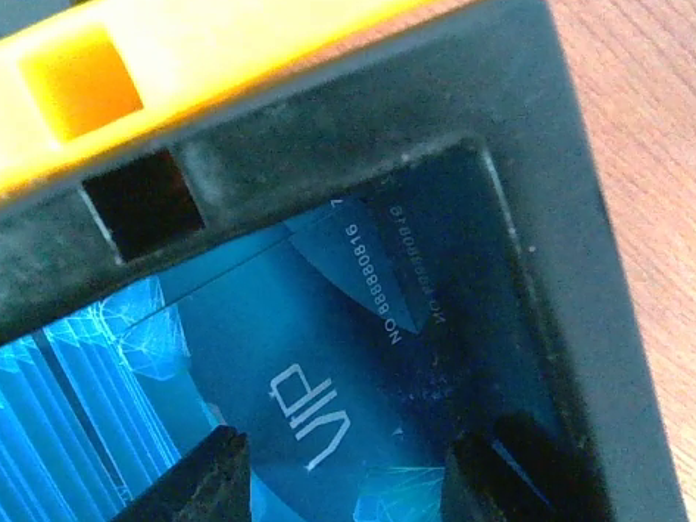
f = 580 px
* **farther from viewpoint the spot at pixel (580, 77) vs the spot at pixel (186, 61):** spot at pixel (580, 77)
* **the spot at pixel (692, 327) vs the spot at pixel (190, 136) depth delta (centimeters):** 10.0
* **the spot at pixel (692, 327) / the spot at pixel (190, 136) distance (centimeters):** 14.5
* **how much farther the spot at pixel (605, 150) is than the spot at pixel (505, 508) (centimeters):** 6.5
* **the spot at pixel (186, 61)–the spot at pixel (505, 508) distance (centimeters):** 5.9
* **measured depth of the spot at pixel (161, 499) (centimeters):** 6.7
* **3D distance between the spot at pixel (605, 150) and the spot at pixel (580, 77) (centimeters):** 1.8
